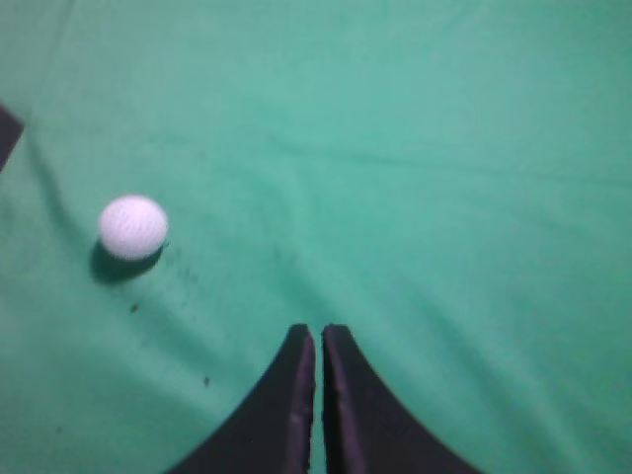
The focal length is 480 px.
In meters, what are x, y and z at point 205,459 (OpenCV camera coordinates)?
(-0.015, 0.032, 0.066)

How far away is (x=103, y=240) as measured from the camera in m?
0.298

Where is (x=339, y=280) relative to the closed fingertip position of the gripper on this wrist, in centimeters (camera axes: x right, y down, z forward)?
(1.4, 1.4, 18.6)

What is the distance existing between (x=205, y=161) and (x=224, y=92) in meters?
0.063

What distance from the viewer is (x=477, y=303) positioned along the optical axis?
29.6 centimetres

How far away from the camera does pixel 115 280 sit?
1.035 feet

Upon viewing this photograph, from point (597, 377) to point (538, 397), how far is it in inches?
1.42

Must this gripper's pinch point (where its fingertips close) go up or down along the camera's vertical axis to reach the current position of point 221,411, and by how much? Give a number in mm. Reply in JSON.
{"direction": "down", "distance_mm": 85}

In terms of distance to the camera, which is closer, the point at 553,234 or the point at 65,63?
the point at 553,234

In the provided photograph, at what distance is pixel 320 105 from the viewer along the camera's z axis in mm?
367

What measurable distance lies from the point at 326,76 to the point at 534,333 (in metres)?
0.234

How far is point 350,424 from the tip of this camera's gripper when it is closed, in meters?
0.049

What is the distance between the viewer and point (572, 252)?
30.6 cm

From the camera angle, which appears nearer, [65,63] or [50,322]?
[50,322]

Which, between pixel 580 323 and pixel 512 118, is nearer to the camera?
pixel 580 323

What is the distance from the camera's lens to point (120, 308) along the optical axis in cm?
30.7

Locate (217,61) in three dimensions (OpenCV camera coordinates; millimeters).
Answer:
(-81, -127, 392)

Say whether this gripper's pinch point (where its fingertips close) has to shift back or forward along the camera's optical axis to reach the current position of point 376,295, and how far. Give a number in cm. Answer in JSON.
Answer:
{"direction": "forward", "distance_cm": 18.1}

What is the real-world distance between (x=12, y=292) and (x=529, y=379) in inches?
12.70

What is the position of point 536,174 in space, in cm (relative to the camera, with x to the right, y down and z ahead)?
(14.8, -3.0, 33.0)

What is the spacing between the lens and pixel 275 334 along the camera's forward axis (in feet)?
0.971

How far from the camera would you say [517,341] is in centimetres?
28.6

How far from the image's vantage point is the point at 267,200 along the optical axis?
33.4 centimetres

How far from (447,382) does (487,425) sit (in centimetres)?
2.9
